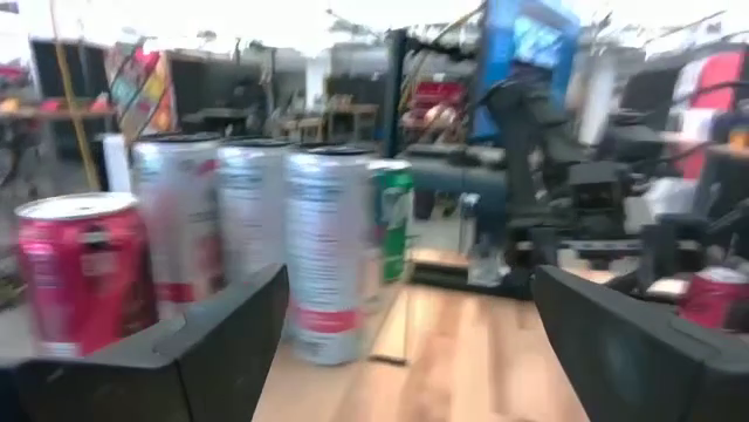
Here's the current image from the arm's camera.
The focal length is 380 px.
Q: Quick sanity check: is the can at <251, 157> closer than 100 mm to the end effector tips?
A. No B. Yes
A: A.
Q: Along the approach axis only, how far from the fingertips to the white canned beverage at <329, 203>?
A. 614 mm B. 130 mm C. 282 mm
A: B.
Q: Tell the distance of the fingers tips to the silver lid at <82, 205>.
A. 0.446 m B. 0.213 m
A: B.
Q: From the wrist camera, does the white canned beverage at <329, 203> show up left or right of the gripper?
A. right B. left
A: B.
